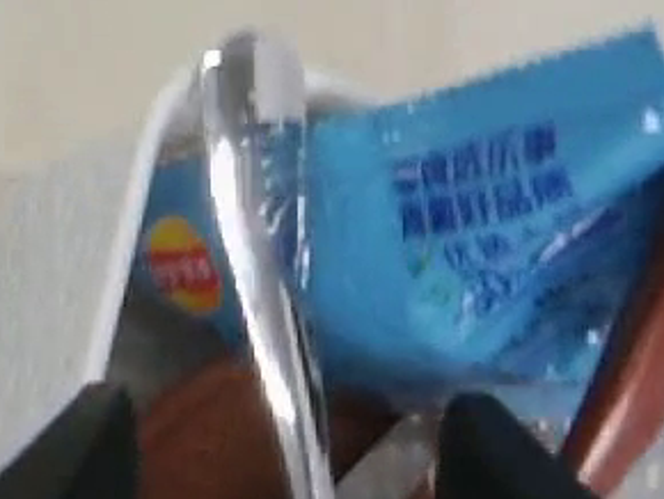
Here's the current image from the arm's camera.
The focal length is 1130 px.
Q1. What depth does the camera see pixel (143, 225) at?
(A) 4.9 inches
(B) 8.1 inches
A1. (B)

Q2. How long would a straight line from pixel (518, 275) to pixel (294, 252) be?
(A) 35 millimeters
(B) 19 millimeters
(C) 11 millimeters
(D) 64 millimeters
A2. (A)

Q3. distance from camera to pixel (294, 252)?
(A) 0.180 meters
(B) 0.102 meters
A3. (A)

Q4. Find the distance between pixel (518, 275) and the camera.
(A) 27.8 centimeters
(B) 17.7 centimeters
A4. (B)

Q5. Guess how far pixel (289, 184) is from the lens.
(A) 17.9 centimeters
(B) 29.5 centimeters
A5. (A)

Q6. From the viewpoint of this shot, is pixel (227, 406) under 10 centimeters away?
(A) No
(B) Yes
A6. (A)

